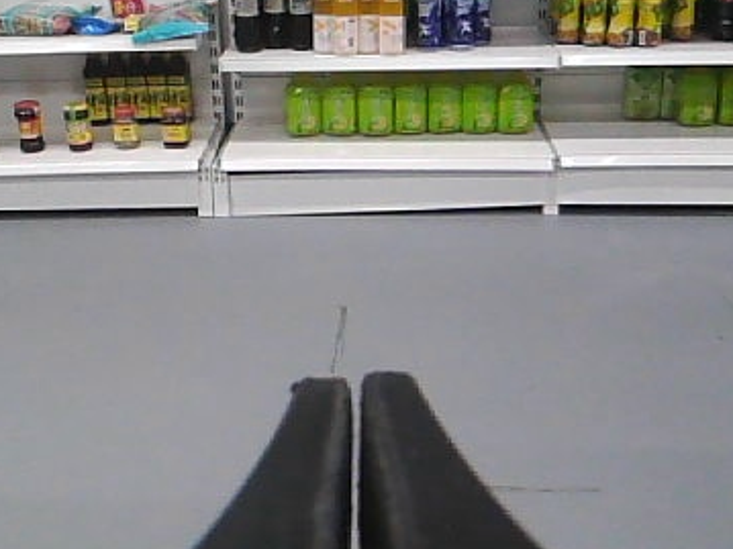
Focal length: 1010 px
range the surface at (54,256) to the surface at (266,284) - 0.6 metres
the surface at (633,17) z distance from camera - 2.6 metres
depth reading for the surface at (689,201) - 2.7 metres
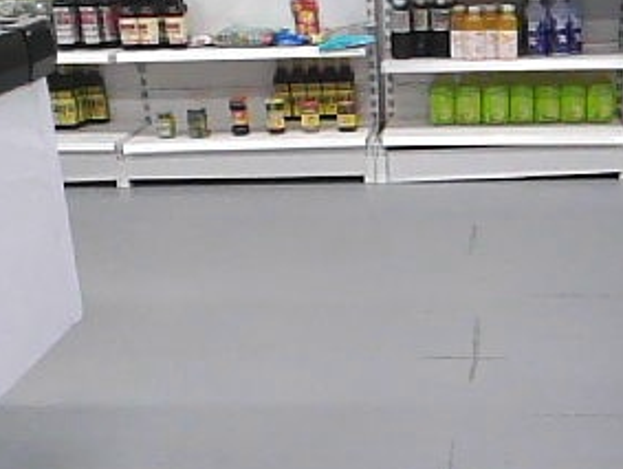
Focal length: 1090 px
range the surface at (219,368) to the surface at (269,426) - 0.3 metres
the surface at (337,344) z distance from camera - 2.6 metres
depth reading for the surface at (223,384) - 2.5 metres
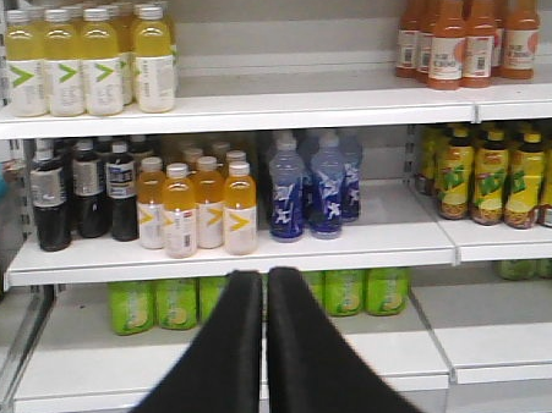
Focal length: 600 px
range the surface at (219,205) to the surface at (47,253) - 0.4 metres
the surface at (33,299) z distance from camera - 1.5 metres
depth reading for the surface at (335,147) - 1.2 metres
